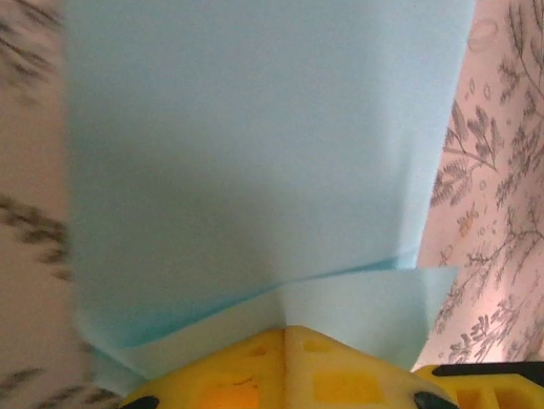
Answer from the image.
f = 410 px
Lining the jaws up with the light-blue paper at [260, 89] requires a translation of 5 mm left and 57 mm up.
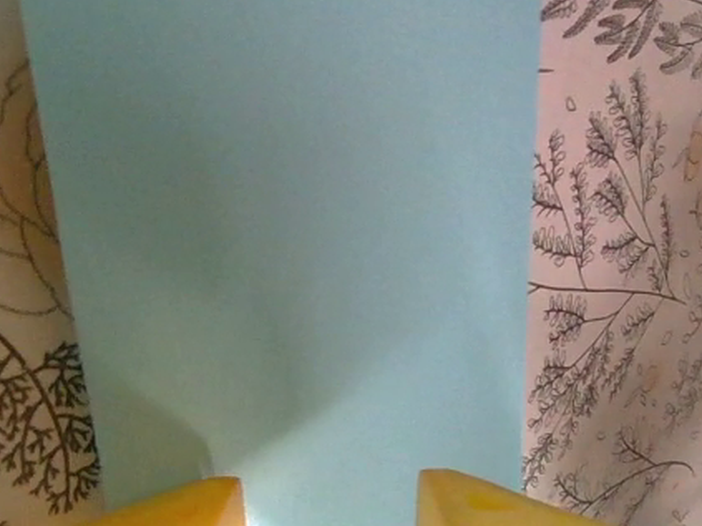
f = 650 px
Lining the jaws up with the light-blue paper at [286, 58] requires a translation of 7 mm left and 59 mm up.
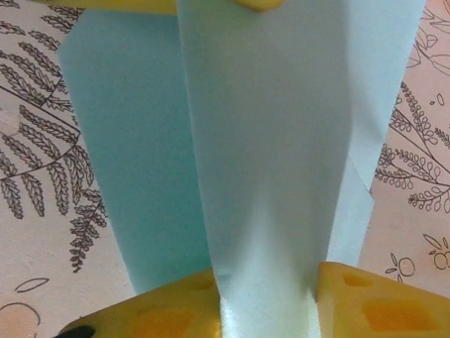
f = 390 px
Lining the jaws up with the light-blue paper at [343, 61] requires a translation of 21 mm right and 42 mm up.
